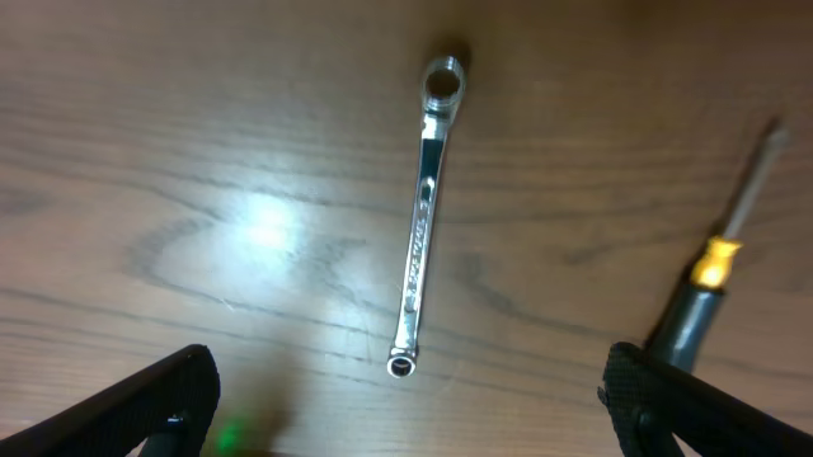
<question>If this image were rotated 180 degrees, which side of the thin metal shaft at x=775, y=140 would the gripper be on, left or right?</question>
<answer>right</answer>
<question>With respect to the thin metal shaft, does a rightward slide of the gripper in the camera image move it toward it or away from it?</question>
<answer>toward it</answer>
